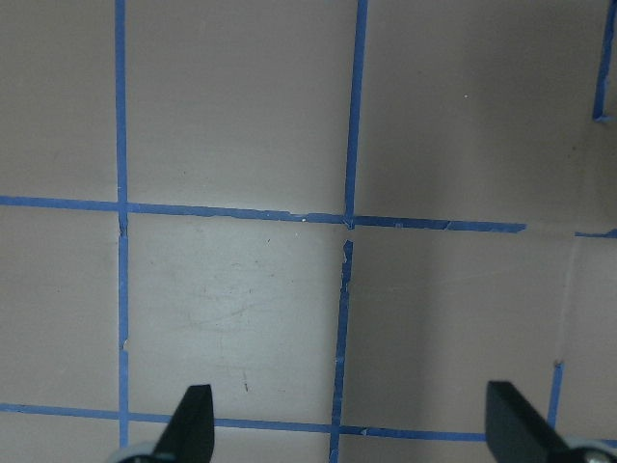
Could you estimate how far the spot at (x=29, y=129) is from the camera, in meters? About 0.460 m
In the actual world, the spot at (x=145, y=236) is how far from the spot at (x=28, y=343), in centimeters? About 18.4 cm
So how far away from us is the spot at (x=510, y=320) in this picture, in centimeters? About 48.2 cm
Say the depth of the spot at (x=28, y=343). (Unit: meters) About 0.496 m
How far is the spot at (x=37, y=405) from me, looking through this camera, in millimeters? About 507 mm
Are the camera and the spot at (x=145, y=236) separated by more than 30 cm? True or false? True
